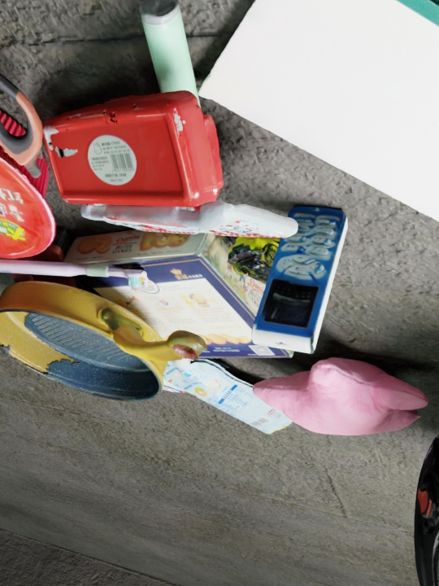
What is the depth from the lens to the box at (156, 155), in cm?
56.5
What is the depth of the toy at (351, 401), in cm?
81.6
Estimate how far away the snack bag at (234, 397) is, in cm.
93.4
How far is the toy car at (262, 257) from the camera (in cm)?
66.7
